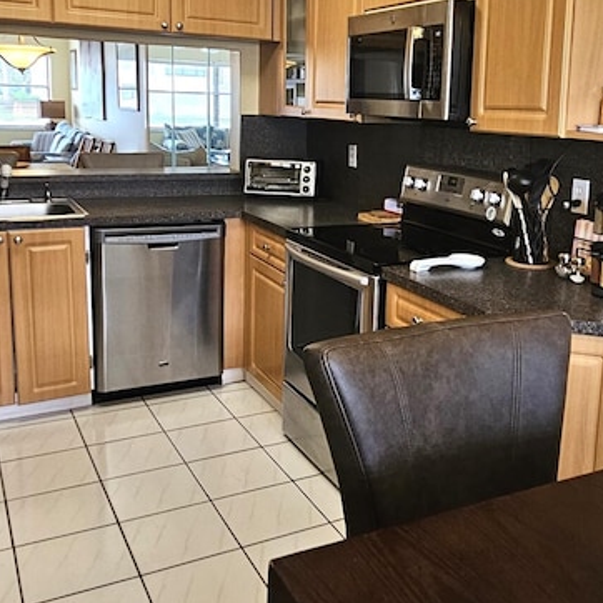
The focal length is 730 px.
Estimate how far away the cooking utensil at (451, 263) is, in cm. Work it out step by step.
Edge pixels: (409, 264), (485, 261)
Real size ≈ 25.7 cm
Size in pixels = √((485 − 409)² + (264 − 261)²) = 76 px
Distance from the camera = focal length × real size / size in pixels = 730 × 25.7 / 76 = 246.9 cm
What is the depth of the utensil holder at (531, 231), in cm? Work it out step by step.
Edge pixels: (532, 210), (527, 270)
Real size ≈ 21.5 cm
Size in pixels = √((532 − 527)² + (270 − 210)²) = 60 px
Distance from the camera = focal length × real size / size in pixels = 730 × 21.5 / 60 = 261.6 cm
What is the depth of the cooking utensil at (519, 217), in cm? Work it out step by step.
Edge pixels: (516, 169), (525, 266)
Real size ≈ 34.2 cm
Size in pixels = √((525 − 516)² + (266 − 169)²) = 97 px
Distance from the camera = focal length × real size / size in pixels = 730 × 34.2 / 97 = 257.4 cm
